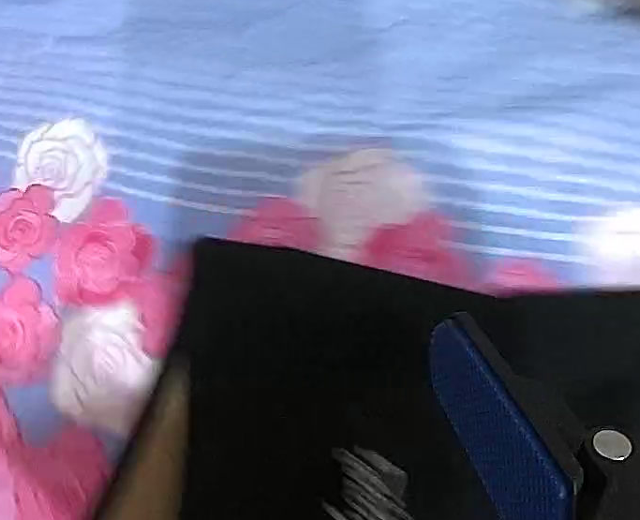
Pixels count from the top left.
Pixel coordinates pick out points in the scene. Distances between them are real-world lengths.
<question>Distance, the point at <2, 60> to the point at <609, 236>?</question>
<answer>roughly 21.2 cm</answer>
<question>How much distance separates the camera from the point at <367, 50>?</question>
<answer>16.9 cm, roughly.</answer>
<question>From the camera's point of view, is the point at <609, 236> more than 8.8 cm away? Answer yes or no.</question>
<answer>Yes.</answer>
<question>Am I right that the point at <589, 186> is closer to the camera than the point at <317, 7>, or not? Answer yes or no.</question>
<answer>Yes.</answer>
